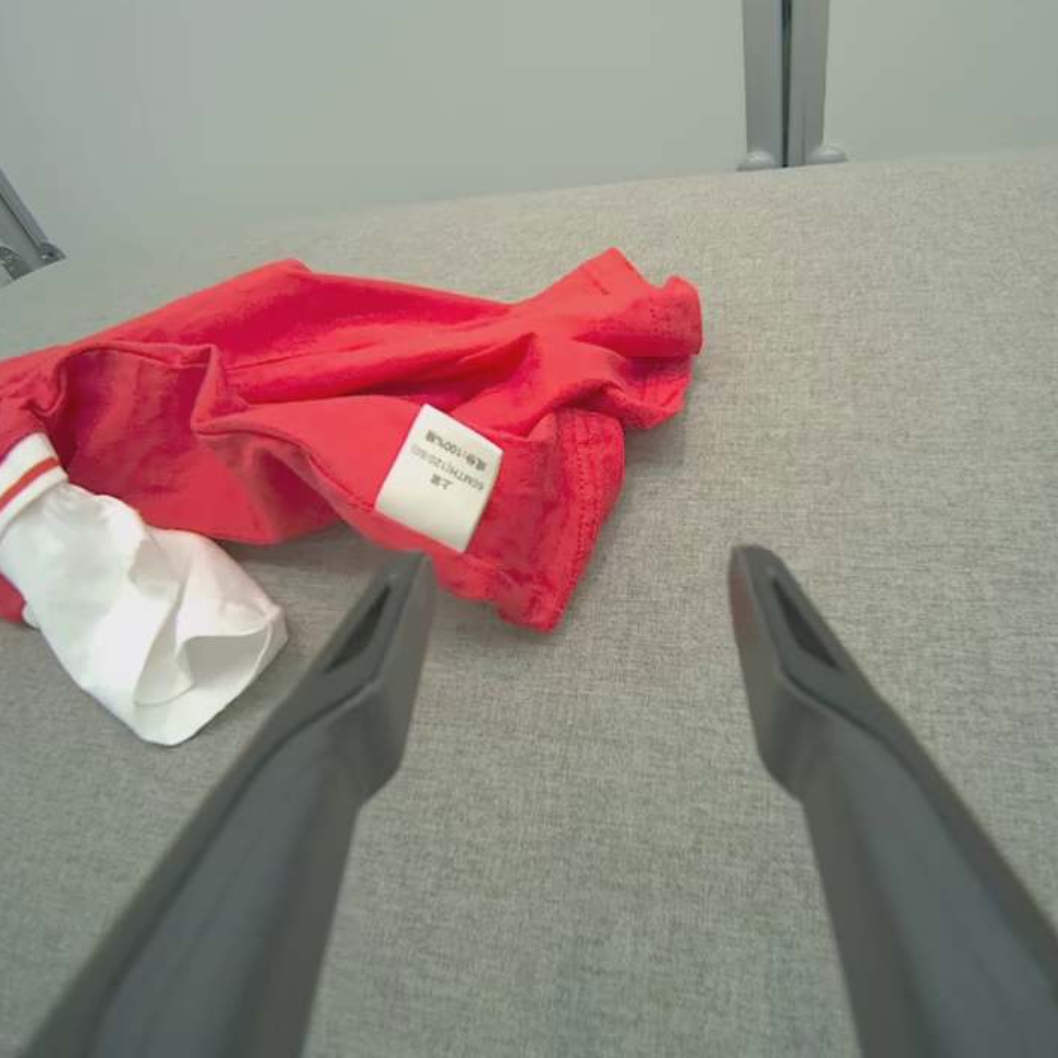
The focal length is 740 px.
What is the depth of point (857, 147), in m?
0.735
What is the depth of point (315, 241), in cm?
47.9
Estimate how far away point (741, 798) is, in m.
0.188
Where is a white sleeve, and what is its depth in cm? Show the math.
Position in the image: (153, 614)
Edges: (35, 498), (231, 700)
Size in pixels = sqrt((231 - 35)**2 + (700 - 498)**2) = 281 px
True size ~ 9.0 cm
Depth = focal length * true size / size in pixels = 740 * 9.0 / 281 = 23.7 cm
